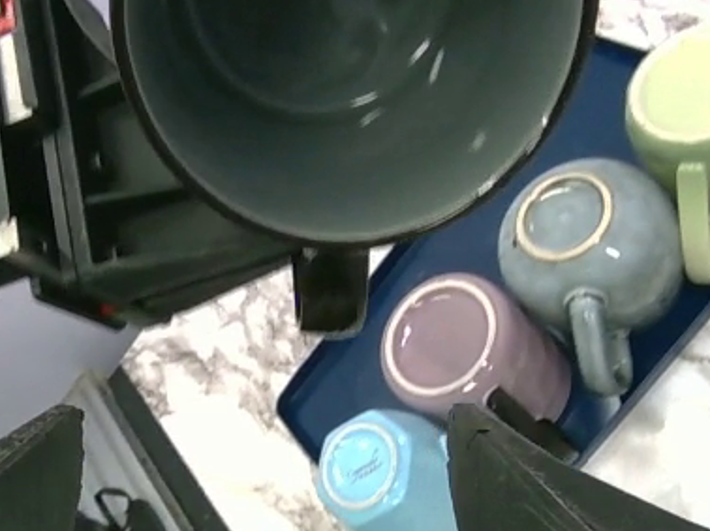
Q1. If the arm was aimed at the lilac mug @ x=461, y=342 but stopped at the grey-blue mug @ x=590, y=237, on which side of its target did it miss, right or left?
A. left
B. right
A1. B

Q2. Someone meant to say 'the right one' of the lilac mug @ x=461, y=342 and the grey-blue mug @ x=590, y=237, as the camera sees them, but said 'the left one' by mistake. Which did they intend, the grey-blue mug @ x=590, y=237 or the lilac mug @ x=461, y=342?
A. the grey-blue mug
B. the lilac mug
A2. A

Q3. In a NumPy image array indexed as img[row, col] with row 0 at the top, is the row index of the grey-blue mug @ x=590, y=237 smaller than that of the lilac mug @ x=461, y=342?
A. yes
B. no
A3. A

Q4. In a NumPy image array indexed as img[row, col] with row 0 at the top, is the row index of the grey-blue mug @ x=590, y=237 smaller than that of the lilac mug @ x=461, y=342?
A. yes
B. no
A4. A

